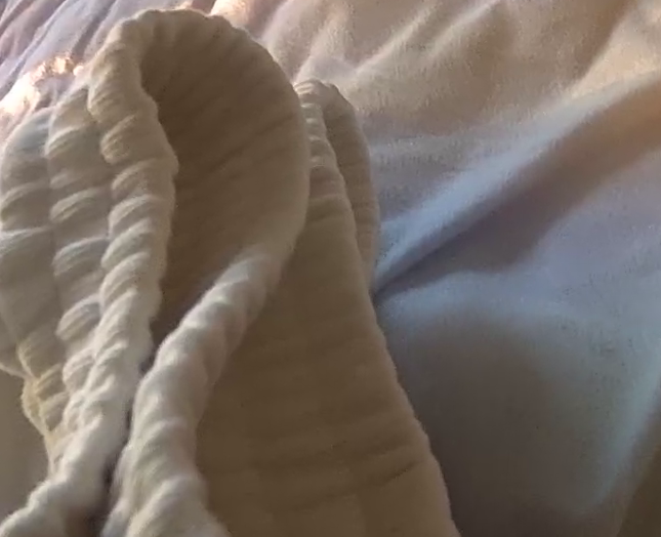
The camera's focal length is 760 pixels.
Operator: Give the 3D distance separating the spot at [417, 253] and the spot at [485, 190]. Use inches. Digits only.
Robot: 1.0
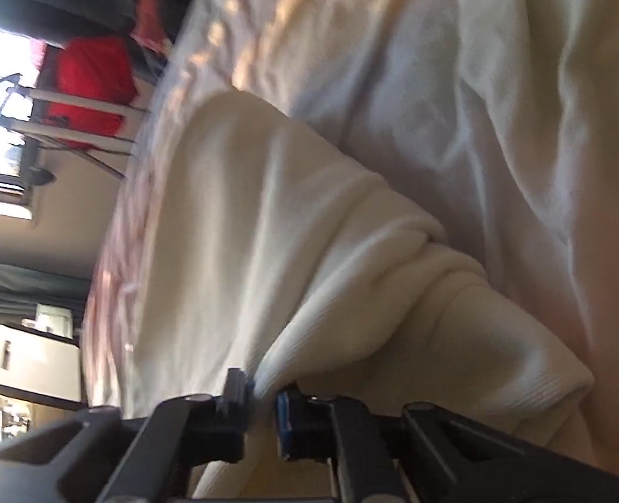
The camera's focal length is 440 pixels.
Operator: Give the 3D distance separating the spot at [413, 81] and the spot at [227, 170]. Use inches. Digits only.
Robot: 4.0
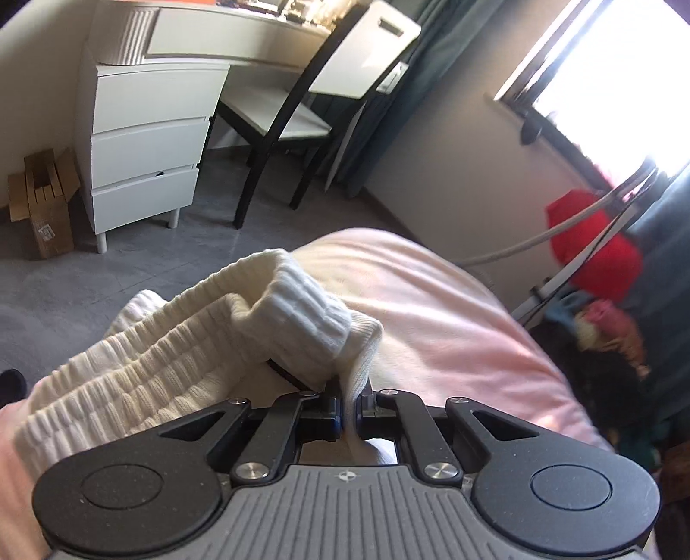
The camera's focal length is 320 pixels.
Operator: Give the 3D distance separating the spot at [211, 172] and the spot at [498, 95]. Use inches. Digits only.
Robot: 51.3
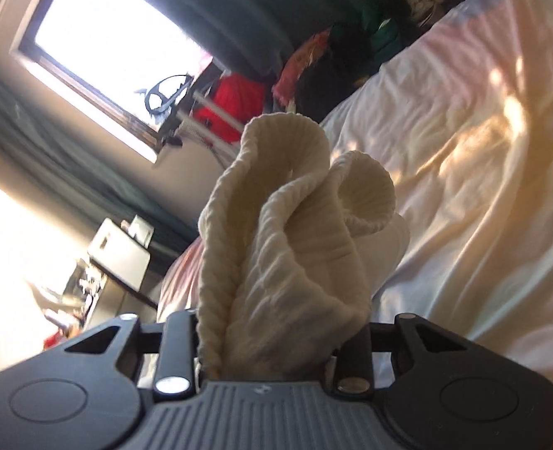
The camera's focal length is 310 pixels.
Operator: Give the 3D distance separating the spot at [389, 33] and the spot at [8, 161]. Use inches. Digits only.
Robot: 102.8
